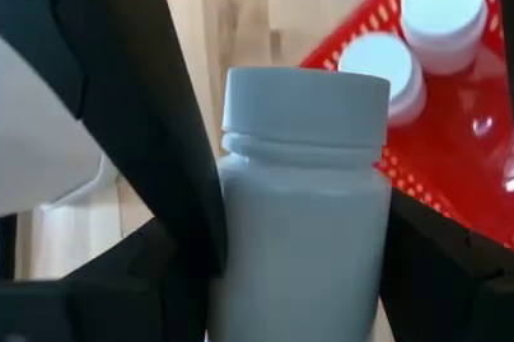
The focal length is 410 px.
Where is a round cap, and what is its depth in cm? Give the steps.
Pixel: (295, 106)
Edges: (226, 98), (387, 115)
Apparent size = √((387 - 226)² + (115 - 98)²) = 162 px
True size ≈ 3.5 cm
Distance from the camera = focal length · true size / apparent size = 410 · 3.5 / 162 = 8.9 cm
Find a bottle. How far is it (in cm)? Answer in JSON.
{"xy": [307, 191], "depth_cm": 8.1}
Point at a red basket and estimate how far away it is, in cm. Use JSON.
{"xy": [451, 157], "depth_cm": 24.8}
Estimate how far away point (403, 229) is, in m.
0.080
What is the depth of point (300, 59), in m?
0.300
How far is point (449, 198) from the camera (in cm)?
24.6
